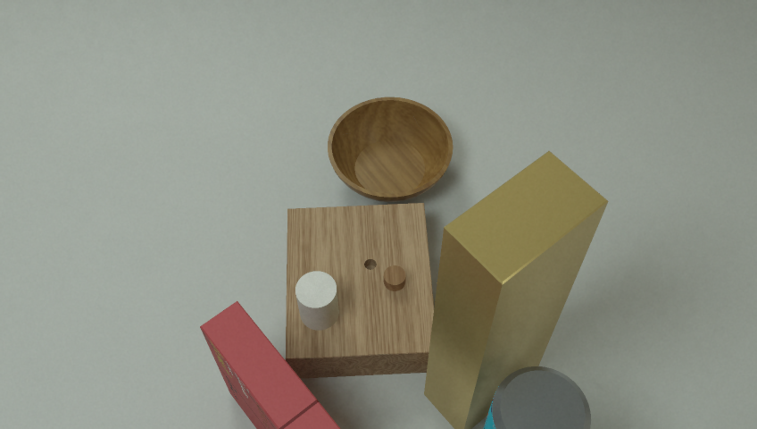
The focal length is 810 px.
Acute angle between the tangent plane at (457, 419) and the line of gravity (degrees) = 0 degrees
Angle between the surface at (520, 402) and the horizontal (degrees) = 0 degrees
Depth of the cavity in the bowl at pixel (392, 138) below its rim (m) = 0.03m
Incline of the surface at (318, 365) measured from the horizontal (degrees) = 90 degrees
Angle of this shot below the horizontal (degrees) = 57 degrees
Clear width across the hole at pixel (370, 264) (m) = 0.01m
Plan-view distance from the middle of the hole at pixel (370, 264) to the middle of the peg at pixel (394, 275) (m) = 0.02m
